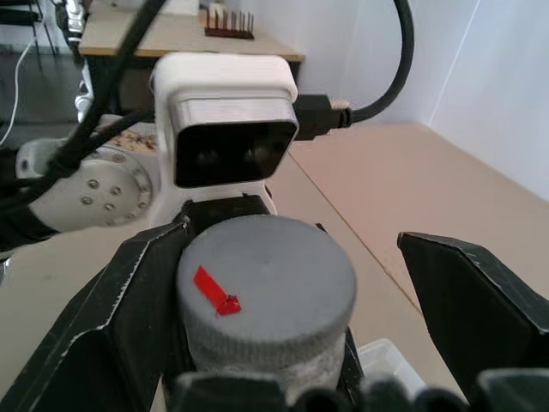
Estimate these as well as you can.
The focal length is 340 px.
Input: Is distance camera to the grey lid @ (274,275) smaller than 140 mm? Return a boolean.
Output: true
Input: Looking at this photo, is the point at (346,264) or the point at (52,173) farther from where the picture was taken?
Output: point at (52,173)
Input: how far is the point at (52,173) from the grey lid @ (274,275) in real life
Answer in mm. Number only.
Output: 107
